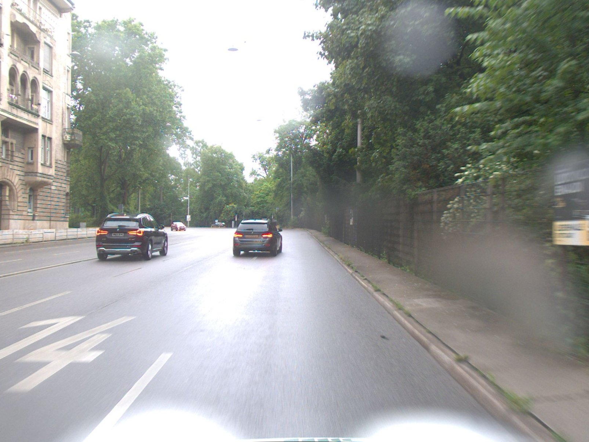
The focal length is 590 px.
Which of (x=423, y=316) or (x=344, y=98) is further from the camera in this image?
(x=344, y=98)

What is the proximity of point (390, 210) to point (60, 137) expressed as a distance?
3889 cm

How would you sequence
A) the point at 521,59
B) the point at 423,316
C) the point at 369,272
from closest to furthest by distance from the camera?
the point at 423,316 < the point at 521,59 < the point at 369,272

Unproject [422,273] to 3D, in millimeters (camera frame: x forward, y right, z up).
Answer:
(15089, 3263, -1273)

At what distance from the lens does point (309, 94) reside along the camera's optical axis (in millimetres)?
34052

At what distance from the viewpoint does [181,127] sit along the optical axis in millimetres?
79727

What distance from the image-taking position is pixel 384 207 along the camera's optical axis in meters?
19.7

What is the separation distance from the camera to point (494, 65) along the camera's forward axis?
9348 millimetres

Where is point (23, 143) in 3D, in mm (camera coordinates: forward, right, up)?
(43001, -19531, 5338)

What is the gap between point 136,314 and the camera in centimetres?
936

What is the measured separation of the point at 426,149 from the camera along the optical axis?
1458 centimetres

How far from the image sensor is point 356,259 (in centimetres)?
2030

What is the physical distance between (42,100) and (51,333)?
1582 inches

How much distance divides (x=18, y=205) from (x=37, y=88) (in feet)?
27.1

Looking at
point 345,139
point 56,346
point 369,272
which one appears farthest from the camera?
point 345,139

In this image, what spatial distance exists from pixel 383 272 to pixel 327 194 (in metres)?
19.8

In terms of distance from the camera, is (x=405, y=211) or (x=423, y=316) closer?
(x=423, y=316)

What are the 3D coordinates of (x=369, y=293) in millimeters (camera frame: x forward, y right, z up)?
(12399, 1577, -1434)

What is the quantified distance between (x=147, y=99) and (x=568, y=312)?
205 feet

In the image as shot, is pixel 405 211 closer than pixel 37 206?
Yes

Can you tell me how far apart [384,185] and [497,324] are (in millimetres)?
15860

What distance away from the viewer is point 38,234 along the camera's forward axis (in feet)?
129

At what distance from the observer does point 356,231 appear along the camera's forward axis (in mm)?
27693
